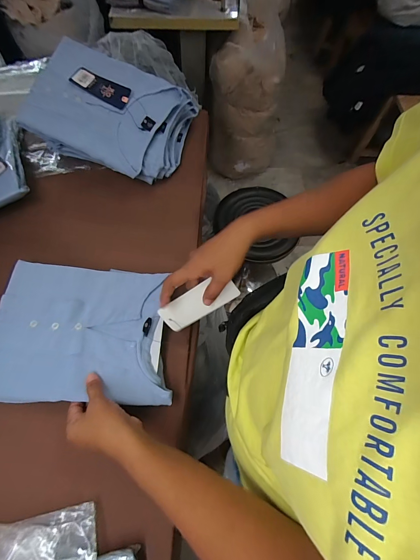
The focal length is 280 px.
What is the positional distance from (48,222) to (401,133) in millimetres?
599

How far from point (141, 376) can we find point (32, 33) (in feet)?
5.846

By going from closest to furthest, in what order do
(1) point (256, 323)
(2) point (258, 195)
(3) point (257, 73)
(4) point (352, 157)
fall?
(1) point (256, 323), (2) point (258, 195), (3) point (257, 73), (4) point (352, 157)

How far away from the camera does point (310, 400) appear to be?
179 millimetres

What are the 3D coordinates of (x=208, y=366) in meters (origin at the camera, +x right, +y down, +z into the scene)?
(-0.003, 0.193, 0.636)

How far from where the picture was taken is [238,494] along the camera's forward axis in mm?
282

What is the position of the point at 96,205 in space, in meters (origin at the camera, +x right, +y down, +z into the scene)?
(-0.236, -0.154, 0.588)

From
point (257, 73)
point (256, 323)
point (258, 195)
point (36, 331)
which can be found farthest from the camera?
point (257, 73)

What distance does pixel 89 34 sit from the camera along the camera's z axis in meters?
1.459

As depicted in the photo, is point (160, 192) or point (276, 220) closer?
point (276, 220)

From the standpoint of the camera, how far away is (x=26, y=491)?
36.0 centimetres

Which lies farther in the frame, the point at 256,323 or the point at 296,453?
the point at 256,323

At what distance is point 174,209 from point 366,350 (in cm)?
49.8

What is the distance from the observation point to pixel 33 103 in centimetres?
56.4

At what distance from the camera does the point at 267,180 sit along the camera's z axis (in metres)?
1.749

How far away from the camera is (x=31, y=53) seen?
4.796ft

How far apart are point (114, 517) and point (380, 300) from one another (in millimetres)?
416

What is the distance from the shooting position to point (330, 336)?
0.652 ft

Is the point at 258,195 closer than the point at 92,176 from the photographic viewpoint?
No

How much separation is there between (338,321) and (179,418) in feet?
1.016

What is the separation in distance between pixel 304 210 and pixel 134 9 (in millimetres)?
1329

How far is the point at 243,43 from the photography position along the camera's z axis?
1.247 metres

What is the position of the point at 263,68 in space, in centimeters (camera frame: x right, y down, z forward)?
(23.5, -92.6, 123.9)
